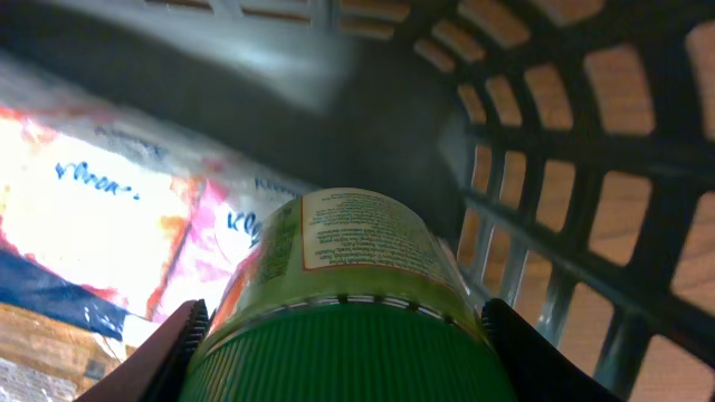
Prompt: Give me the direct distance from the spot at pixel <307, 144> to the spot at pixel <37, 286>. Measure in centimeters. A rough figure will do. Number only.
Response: 12

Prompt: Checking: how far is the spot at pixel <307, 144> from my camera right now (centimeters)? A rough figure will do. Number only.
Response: 17

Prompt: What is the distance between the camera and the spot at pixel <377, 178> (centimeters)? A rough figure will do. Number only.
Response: 17

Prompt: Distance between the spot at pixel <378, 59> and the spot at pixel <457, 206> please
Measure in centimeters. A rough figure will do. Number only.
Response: 8

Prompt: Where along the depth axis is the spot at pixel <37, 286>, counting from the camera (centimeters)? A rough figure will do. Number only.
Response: 13

